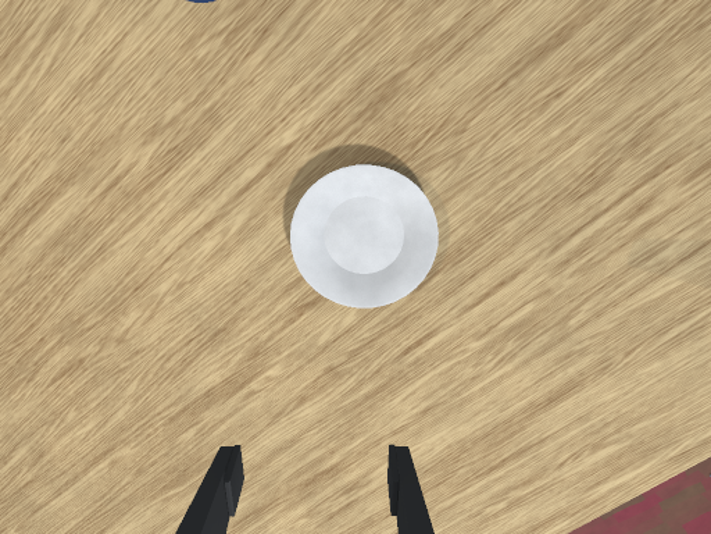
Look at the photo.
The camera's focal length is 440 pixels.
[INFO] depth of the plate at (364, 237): 437 mm.
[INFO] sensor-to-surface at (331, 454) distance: 531 mm.
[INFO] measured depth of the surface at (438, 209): 430 mm.
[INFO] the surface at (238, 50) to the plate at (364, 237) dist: 202 mm.
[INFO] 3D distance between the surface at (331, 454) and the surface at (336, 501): 75 mm.
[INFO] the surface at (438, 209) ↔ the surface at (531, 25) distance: 174 mm.
